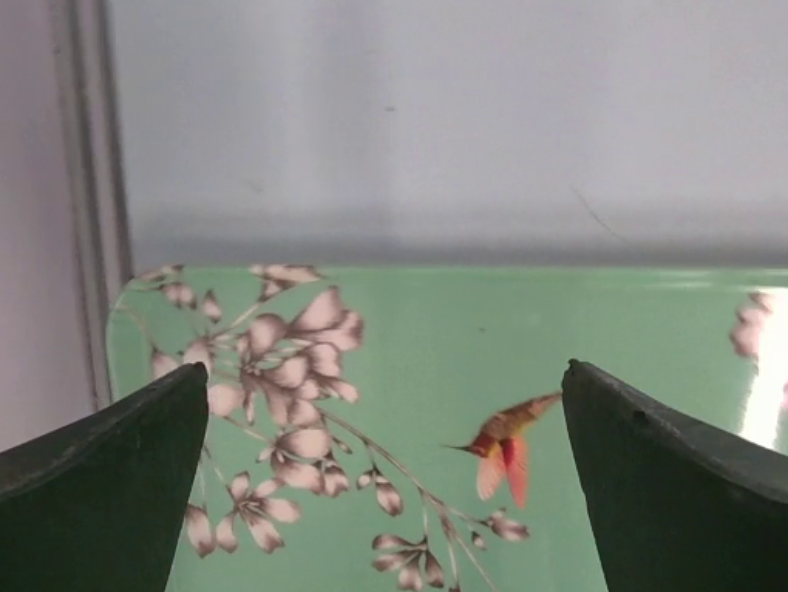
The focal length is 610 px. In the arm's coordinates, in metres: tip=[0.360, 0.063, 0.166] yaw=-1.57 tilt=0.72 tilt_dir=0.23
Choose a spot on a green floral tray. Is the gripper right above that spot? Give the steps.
Green floral tray: pixel (348, 543)
Going straight down, the gripper lands at: (449, 288)
Offset right in the image ≈ -0.056 m
Offset up in the image ≈ -0.146 m
Image right, in the arm's axes = (cos(yaw), sin(yaw)) = (cos(-1.57), sin(-1.57)) = (0.001, -1.000)
Image up, in the arm's axes = (-sin(yaw), cos(yaw)) = (1.000, 0.001)
Move = offset right × image right + offset up × image up = -0.056 × (0.001, -1.000) + (-0.146) × (1.000, 0.001) = (-0.146, 0.056) m
New position = tip + move = (0.360, 0.063) + (-0.146, 0.056) = (0.214, 0.119) m
Distance to move = √((-0.146)² + 0.056²) = 0.156 m
Lined up (within 0.02 m)? 0.156 ≥ 0.02, so no
